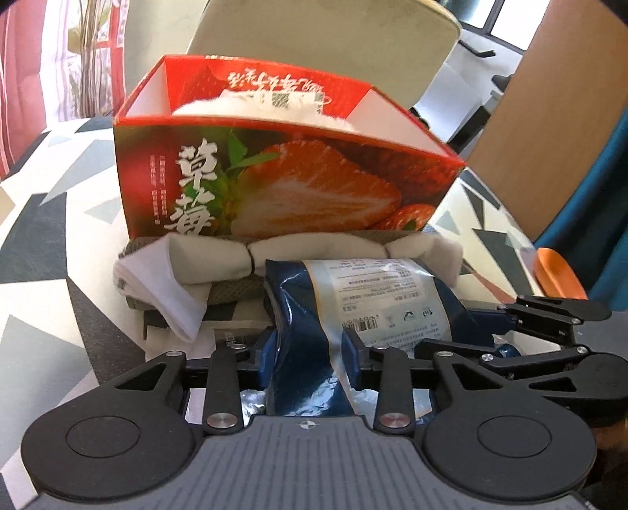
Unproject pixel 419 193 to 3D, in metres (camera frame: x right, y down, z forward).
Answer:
(0.106, -0.069, 0.265)

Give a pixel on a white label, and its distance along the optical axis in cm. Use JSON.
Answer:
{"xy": [353, 306], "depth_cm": 17.4}

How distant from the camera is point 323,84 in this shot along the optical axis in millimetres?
360

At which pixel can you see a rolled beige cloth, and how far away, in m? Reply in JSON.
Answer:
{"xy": [314, 251], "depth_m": 0.221}

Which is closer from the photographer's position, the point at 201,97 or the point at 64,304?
the point at 64,304

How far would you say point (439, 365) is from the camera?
85 millimetres

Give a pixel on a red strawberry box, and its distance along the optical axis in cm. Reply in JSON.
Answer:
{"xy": [291, 184], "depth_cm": 21.9}

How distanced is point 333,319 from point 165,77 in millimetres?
351

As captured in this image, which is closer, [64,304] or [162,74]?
[64,304]

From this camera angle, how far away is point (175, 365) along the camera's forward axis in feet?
0.27

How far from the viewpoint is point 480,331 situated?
18.6 cm

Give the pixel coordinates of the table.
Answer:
(47, 243)

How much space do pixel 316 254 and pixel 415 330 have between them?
0.297ft

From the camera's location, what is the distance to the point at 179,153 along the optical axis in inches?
6.72

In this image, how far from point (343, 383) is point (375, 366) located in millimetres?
54

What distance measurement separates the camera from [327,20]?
1.026 feet

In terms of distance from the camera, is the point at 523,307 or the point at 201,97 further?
the point at 201,97

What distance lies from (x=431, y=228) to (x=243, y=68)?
0.34 metres

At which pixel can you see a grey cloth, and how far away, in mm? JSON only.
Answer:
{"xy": [232, 290], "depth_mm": 212}

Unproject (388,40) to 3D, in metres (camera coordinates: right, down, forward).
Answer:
(0.125, -0.355, 0.351)

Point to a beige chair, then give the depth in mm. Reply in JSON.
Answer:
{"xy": [326, 43], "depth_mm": 353}

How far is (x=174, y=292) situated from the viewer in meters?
0.16

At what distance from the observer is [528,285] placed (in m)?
0.38
